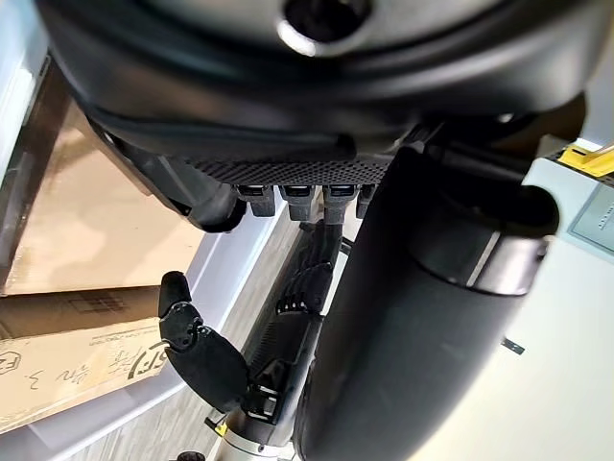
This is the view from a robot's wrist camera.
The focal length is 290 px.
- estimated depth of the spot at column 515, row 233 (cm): 5
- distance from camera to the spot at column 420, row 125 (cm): 5
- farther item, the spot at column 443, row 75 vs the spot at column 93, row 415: spot at column 93, row 415
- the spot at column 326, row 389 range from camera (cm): 7
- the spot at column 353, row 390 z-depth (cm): 6
